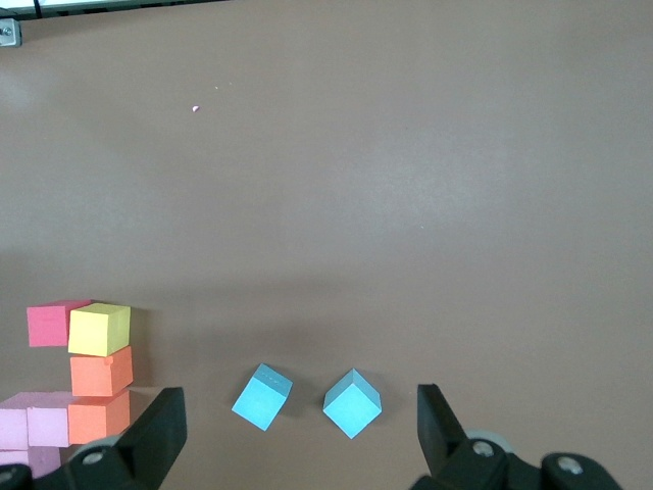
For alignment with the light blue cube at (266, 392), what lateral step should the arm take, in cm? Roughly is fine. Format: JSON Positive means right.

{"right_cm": -7}

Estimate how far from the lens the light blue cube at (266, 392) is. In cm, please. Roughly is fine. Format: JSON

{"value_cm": 57}

